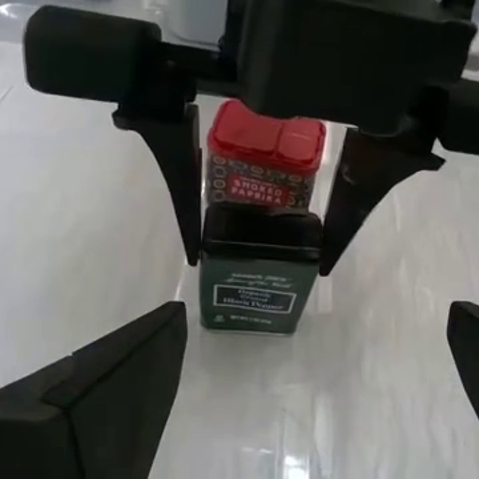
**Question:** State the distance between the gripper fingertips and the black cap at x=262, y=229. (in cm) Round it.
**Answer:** Around 10 cm, I'd say.

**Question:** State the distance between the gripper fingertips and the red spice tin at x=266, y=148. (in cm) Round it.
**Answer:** Around 15 cm, I'd say.

